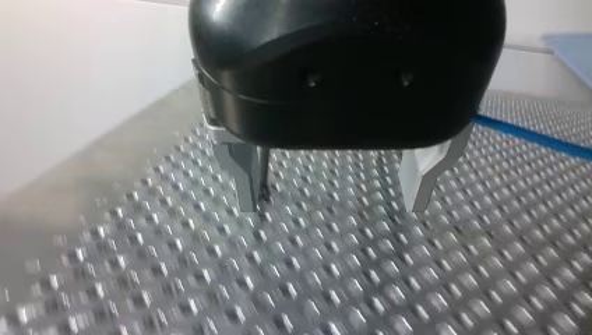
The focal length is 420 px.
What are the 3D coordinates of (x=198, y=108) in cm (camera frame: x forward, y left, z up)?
(42.1, 10.1, 7.2)

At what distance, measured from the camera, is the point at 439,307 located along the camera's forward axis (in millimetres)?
198

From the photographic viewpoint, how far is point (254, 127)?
9.0cm

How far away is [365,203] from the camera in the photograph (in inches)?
11.20

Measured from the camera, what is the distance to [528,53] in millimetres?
1085

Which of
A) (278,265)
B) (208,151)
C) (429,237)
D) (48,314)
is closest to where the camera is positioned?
(48,314)

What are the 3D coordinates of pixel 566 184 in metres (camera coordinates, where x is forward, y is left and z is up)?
(0.357, -0.222, -0.004)

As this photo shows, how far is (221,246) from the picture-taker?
0.22 metres

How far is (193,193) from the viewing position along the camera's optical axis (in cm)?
26.7

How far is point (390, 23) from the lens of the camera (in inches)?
2.85

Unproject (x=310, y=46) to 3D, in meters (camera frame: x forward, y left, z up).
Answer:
(0.075, -0.002, 0.024)

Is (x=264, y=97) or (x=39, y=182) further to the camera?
(x=39, y=182)

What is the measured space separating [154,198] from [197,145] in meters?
0.09

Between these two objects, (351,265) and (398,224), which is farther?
(398,224)

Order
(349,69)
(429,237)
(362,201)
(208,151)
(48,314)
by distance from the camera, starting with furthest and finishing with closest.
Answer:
(208,151), (362,201), (429,237), (48,314), (349,69)

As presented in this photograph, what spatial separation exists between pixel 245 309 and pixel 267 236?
0.06 m

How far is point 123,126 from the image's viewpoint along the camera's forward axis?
353mm

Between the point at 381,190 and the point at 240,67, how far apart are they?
0.24 metres

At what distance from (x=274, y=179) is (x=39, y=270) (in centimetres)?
15.3

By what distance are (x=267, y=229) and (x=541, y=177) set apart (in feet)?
0.84

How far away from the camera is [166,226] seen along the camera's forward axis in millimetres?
231

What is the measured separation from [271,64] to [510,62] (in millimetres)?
1188
